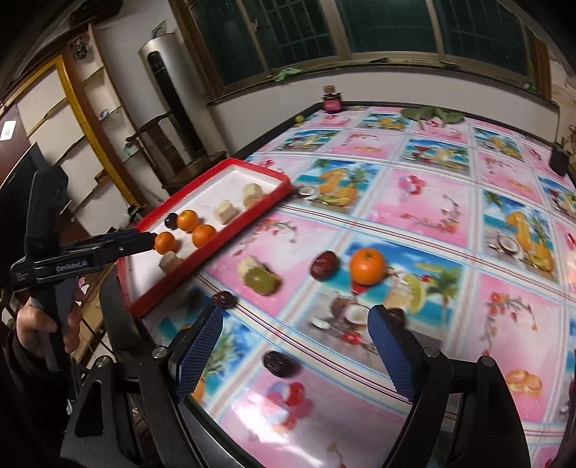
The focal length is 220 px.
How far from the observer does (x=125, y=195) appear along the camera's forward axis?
1.553 metres

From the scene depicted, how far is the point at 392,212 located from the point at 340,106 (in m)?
0.501

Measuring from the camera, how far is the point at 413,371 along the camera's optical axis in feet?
0.197

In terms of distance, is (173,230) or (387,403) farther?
(173,230)

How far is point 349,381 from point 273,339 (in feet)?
0.252

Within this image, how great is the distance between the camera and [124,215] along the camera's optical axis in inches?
61.48

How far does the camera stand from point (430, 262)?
0.190 metres

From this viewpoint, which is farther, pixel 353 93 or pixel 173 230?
pixel 353 93

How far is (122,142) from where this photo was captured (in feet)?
4.475

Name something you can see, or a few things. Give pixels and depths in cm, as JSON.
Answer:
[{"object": "patterned tablecloth", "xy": [425, 201], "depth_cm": 24.5}, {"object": "orange", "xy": [367, 266], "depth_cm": 18.3}, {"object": "dark fruit", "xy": [279, 364], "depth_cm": 15.6}, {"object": "dark red date", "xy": [323, 266], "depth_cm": 20.8}, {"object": "green fruit", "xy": [261, 281], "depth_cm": 20.9}]

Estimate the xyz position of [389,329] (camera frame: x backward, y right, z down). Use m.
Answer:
(-0.085, 0.041, 0.035)

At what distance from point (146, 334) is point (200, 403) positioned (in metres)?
0.129

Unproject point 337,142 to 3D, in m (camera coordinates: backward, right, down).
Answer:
(-0.420, 0.090, -0.219)

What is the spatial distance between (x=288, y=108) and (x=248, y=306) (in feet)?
5.399

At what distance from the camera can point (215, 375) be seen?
0.565ft

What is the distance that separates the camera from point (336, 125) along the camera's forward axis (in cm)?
50.1

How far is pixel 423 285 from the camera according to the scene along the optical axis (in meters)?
0.178

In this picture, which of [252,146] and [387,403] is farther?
[252,146]
